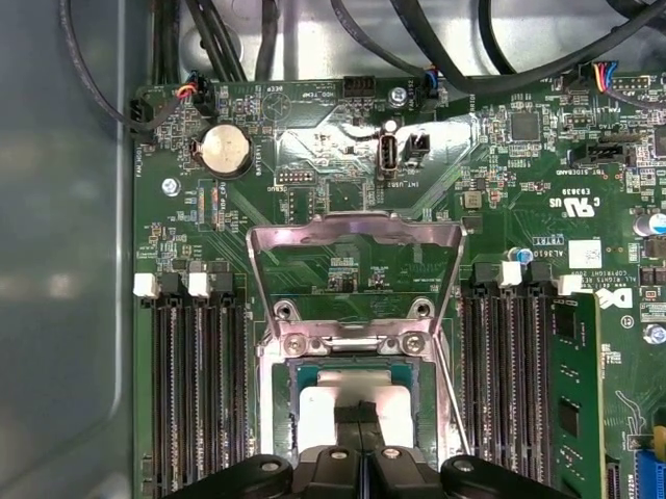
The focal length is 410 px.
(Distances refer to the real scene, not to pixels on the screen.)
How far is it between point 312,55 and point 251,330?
4.91 inches

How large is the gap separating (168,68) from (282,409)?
0.521ft

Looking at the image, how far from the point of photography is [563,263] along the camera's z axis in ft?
0.54

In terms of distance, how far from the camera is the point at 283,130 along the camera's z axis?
17.1 centimetres

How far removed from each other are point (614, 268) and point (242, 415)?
16.1cm

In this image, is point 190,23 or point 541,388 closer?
point 541,388

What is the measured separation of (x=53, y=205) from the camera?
0.13 meters

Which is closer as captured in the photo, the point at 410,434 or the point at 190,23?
the point at 410,434

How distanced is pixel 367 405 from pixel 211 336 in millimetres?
67

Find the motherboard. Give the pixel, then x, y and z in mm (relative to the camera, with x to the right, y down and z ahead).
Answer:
(312,157), at (-7, -40, 170)

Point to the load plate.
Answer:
(354, 234)

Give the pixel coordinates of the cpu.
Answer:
[326,408]

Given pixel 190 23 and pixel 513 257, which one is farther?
pixel 190 23

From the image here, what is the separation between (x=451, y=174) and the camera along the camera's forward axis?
0.552 ft

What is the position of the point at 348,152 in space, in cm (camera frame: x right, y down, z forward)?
(0.7, -4.2, 17.0)

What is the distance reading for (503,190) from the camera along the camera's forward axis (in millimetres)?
168

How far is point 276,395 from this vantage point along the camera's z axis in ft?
0.54

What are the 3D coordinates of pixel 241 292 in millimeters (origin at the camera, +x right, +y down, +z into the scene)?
(-36, 16, 168)

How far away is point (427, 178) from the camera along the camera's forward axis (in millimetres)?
169

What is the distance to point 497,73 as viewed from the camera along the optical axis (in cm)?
18.1
